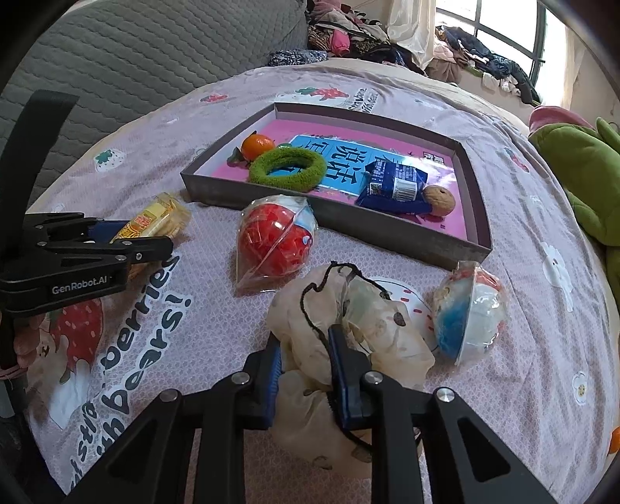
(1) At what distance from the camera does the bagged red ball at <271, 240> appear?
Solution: It's 13.0cm away.
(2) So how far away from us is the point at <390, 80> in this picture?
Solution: Looks like 54.4cm.
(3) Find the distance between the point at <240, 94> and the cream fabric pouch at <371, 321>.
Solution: It comes to 57.9cm.
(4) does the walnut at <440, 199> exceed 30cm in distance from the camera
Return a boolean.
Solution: false
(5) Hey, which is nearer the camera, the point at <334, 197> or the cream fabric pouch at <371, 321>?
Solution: I'd say the cream fabric pouch at <371, 321>.
